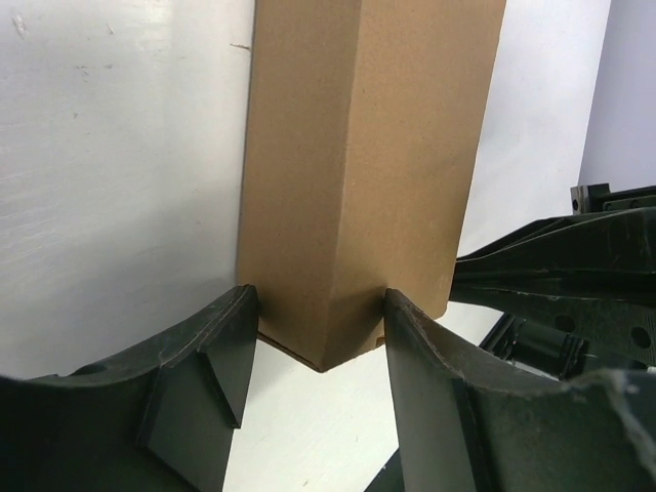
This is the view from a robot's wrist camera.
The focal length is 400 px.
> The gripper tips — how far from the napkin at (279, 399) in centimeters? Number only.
not found
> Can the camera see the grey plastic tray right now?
nope
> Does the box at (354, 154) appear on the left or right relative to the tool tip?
right
